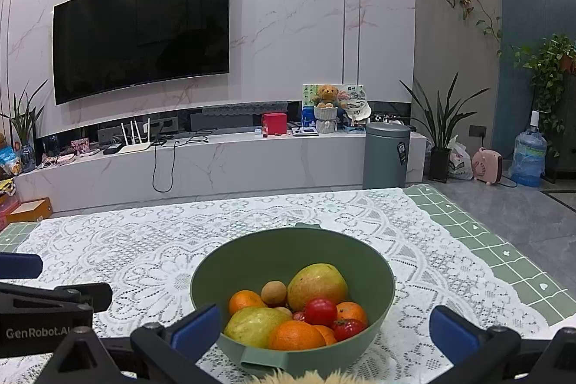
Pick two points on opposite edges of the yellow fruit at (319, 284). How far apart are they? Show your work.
Real span ≈ 6.3 cm
Opposite edges: (287, 291), (344, 280)
Span in the image = √((344 - 287)² + (291 - 280)²) = 58 px
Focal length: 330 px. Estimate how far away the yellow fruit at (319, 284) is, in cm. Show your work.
Depth = focal length × real span / span in the image = 330 × 6.3 / 58 = 35.8 cm
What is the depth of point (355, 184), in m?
1.980
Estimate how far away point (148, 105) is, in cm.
171.3
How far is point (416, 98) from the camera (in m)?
2.021
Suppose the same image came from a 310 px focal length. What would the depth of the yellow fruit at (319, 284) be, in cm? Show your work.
Depth = focal length × real span / span in the image = 310 × 6.3 / 58 = 33.7 cm
